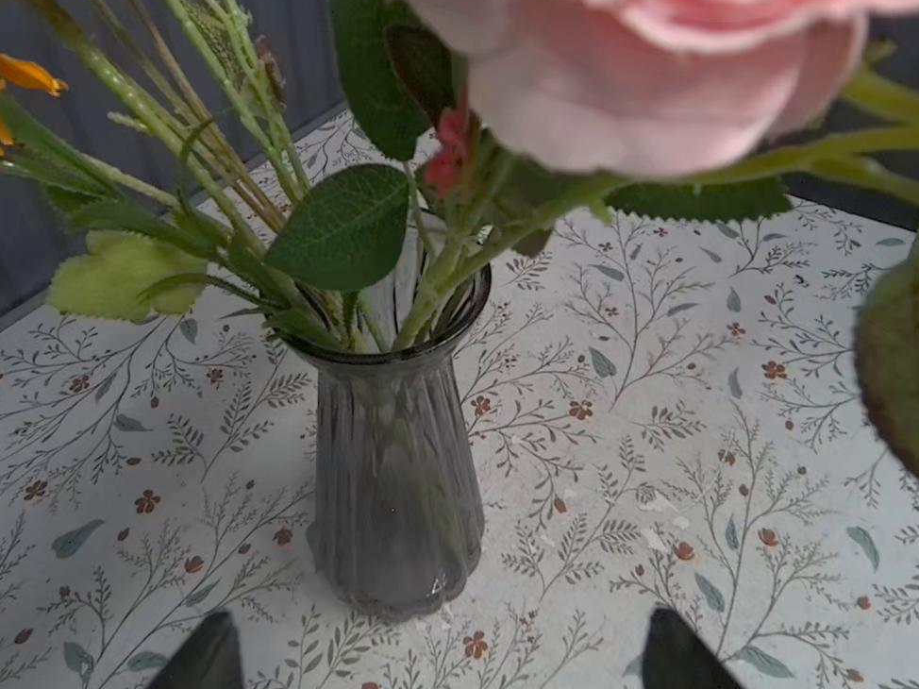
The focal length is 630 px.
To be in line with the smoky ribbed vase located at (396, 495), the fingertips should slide 2.0 cm left.
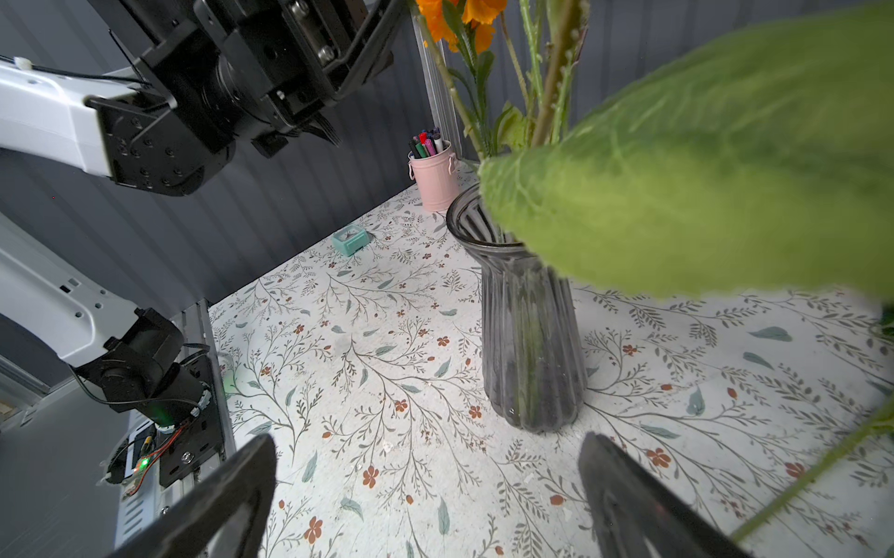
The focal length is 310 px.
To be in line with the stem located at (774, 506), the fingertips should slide 24.6 cm right.
